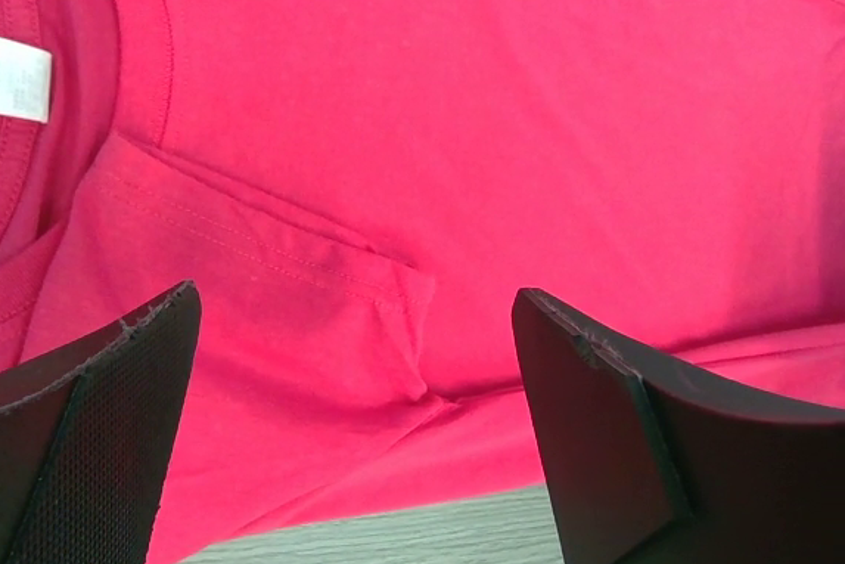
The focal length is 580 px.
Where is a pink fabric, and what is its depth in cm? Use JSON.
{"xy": [367, 104], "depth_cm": 27.2}
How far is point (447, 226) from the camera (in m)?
0.288
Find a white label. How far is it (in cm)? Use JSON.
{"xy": [11, 71], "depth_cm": 19.3}
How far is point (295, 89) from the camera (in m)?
0.257
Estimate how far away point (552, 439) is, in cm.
12.3
